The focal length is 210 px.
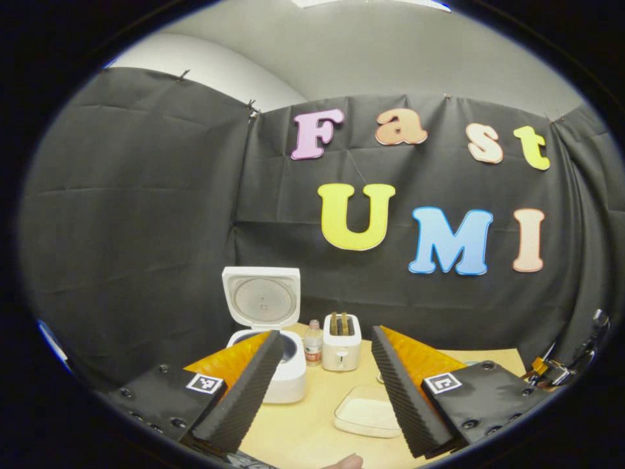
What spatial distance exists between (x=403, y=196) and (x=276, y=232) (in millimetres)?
690

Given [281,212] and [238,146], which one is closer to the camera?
[281,212]

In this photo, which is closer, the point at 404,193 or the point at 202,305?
the point at 404,193

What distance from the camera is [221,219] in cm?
115.5

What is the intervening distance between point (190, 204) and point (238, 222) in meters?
0.354

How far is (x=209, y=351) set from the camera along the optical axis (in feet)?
3.143

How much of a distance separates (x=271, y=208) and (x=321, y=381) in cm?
99.2

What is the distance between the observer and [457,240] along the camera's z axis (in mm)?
726

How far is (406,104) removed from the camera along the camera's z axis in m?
0.807

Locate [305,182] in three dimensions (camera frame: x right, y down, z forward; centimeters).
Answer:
(-4.3, -31.4, 107.8)

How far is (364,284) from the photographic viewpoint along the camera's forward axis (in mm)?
934

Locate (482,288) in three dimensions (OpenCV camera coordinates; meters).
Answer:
(0.748, 0.272, 0.661)

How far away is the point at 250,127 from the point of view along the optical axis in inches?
51.89

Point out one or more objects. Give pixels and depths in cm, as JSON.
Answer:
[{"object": "white toaster", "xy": [341, 342], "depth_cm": 61.7}, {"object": "small bottle", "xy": [312, 342], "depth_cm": 65.6}, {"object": "white rice cooker", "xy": [291, 374], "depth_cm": 41.9}]

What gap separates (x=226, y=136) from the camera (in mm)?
1149

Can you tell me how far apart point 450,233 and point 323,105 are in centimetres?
109.6

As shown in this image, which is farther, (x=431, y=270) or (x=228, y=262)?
(x=228, y=262)

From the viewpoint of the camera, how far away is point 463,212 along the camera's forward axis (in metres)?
0.708
